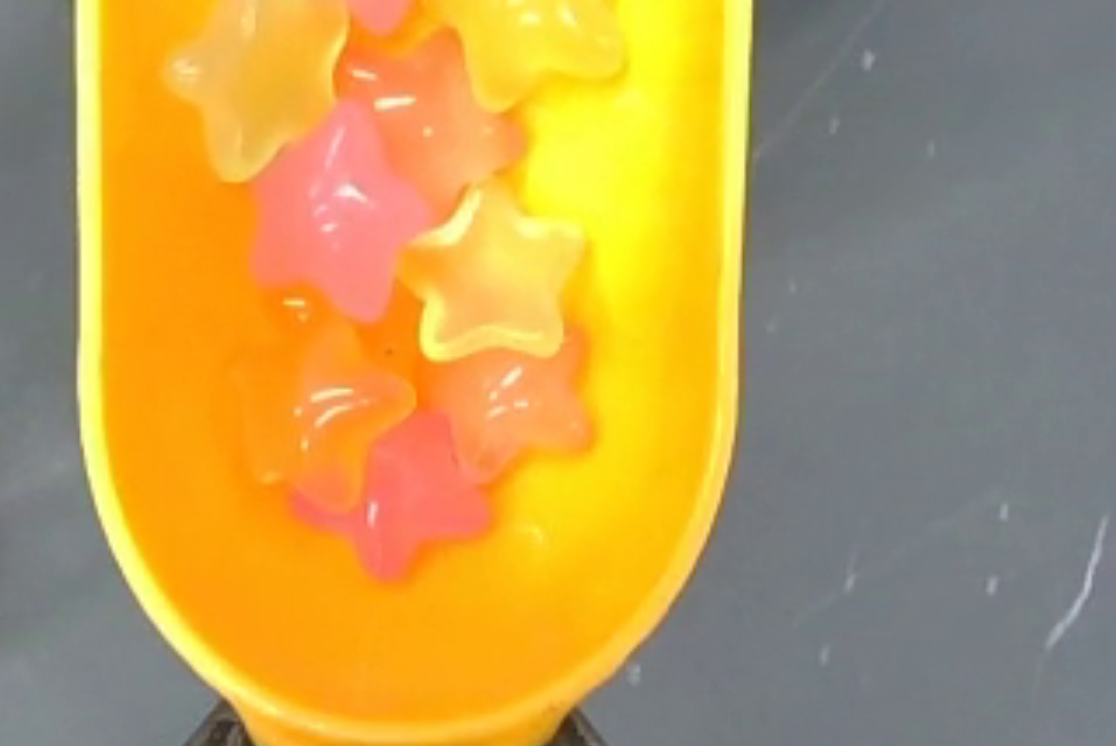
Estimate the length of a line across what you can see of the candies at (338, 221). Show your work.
Actual size ≈ 1.4 cm
Edges: (277, 160), (393, 276)
Apparent size = sqrt((393 - 277)^2 + (276 - 160)^2) = 164 px
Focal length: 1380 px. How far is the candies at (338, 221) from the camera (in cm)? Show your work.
Depth = focal length * actual size / apparent size = 1380 * 1.4 / 164 = 11.8 cm
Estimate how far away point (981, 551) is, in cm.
38.1
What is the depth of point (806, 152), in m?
0.37
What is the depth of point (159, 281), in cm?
11.6
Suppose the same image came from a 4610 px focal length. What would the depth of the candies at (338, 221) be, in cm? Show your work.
Depth = focal length * actual size / apparent size = 4610 * 1.4 / 164 = 39.4 cm
